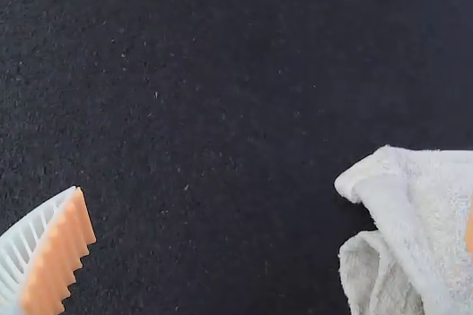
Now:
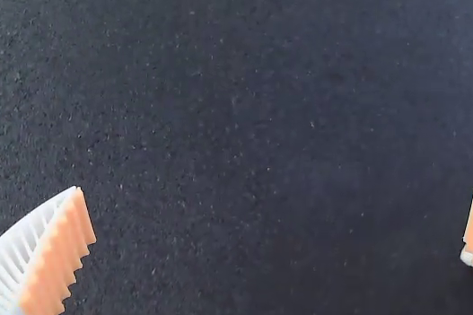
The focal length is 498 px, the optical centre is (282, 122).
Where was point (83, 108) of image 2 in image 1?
[119, 13]
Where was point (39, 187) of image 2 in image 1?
[63, 93]
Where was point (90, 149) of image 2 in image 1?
[124, 55]
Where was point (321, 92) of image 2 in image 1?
[369, 16]
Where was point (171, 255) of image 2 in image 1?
[208, 171]
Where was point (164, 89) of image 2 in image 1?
out of view
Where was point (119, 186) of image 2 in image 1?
[154, 94]
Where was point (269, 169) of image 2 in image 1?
[316, 86]
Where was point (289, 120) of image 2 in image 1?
[337, 40]
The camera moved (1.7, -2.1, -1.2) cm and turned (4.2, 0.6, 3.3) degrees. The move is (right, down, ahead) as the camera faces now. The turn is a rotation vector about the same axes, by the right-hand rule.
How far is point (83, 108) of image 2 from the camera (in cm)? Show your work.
Same point in image 1: (119, 13)
Lens distortion: too large to triangulate
Depth ≈ 20.7 cm
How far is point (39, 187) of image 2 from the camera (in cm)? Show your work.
Same point in image 1: (63, 93)
Lens distortion: too large to triangulate
Depth ≈ 18.6 cm
